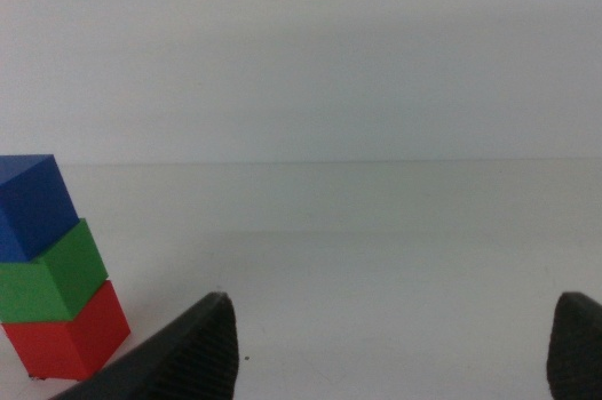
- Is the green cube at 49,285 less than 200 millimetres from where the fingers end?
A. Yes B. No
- B. No
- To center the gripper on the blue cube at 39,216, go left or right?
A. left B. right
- A. left
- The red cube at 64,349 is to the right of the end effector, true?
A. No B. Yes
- A. No
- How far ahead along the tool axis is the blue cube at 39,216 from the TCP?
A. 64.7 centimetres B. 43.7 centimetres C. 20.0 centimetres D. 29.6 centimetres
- C. 20.0 centimetres
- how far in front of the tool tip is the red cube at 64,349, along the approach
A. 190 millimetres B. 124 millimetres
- A. 190 millimetres
